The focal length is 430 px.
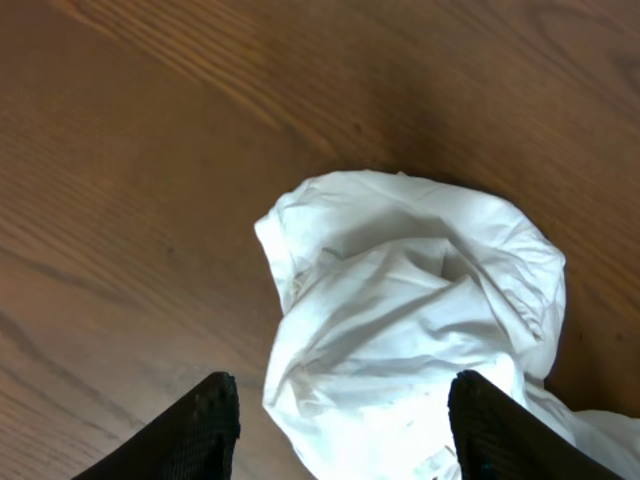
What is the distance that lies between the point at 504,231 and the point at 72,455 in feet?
1.19

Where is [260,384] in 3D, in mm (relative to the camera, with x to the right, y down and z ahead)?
(-45, 110, 333)

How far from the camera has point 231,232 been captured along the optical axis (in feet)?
1.16

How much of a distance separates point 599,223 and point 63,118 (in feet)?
1.56

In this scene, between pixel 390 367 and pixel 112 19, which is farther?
pixel 112 19

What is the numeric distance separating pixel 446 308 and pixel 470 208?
12.8 centimetres

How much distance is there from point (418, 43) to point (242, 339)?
0.31 metres

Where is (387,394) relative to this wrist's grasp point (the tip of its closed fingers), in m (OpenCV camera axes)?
(0.032, 0.050, 0.139)

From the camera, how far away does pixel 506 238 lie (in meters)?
0.34

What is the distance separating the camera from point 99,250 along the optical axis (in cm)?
34.2

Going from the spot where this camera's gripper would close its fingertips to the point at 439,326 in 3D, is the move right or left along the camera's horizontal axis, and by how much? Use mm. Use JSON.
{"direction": "right", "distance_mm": 65}

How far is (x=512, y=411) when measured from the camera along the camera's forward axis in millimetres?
70

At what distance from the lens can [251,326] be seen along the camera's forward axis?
1.118ft

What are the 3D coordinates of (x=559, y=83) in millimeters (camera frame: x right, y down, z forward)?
(237, -155, 412)

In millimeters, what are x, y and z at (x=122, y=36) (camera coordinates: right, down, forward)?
(-169, -174, 379)

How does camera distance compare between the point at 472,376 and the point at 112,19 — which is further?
the point at 112,19

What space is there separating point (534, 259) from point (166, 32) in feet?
1.20

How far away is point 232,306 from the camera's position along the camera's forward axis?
343 mm

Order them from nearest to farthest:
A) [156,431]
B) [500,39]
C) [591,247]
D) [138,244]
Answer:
1. [156,431]
2. [138,244]
3. [591,247]
4. [500,39]

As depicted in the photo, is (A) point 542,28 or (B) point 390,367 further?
(A) point 542,28

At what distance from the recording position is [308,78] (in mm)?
388

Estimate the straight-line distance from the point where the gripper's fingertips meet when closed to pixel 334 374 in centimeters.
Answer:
14.9

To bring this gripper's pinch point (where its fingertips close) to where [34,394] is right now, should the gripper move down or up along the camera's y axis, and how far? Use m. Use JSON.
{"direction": "down", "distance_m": 0.076}

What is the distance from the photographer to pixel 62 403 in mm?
319

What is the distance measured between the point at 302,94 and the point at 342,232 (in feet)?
0.44

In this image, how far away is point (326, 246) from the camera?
33.6 cm

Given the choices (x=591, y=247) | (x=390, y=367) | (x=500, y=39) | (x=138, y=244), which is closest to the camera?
(x=390, y=367)
